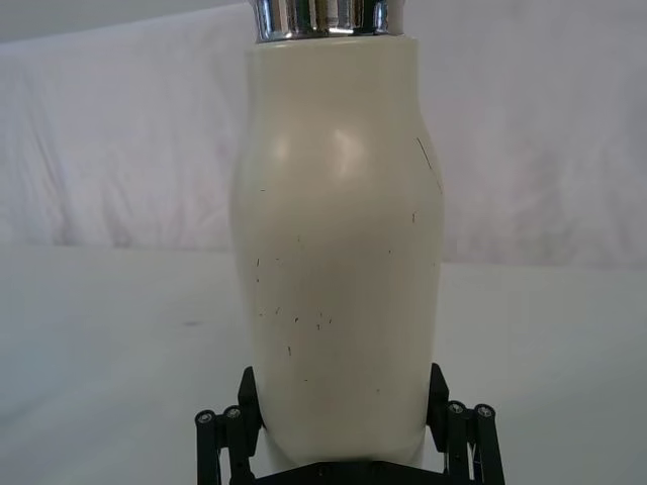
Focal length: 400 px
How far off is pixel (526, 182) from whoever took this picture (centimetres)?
46.3 centimeters

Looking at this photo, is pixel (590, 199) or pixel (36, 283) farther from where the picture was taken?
Pixel (36, 283)

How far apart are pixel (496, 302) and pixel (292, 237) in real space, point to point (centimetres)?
34.7 centimeters

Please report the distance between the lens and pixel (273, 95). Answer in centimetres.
9.8 centimeters

